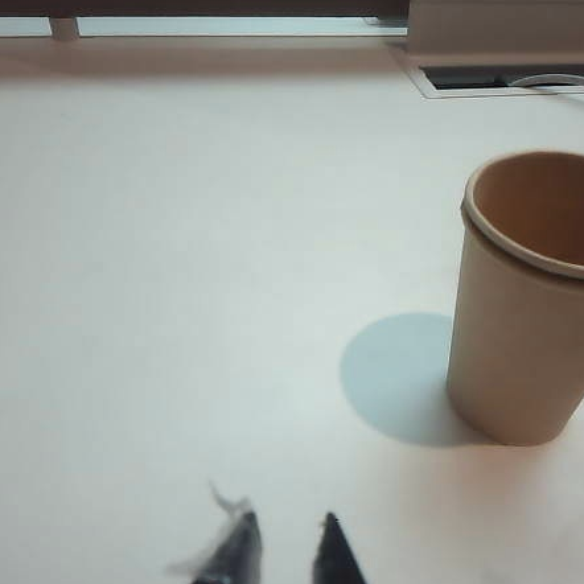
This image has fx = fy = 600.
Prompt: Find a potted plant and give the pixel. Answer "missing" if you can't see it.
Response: missing

